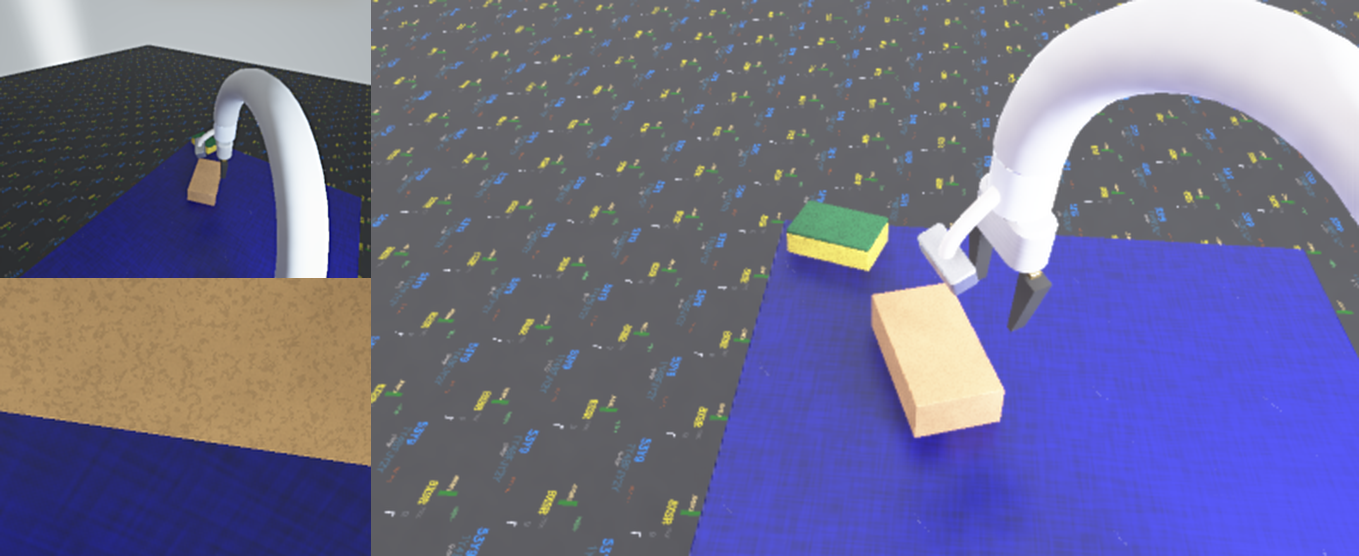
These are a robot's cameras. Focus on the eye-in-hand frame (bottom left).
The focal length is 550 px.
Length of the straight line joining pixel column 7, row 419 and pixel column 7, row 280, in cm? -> Looks like 7.4cm.
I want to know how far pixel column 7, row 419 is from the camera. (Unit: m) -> It's 0.202m away.
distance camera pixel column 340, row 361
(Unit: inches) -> It's about 6.7in away.
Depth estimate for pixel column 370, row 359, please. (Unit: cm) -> Its depth is about 17.3cm.
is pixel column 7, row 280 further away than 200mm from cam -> no
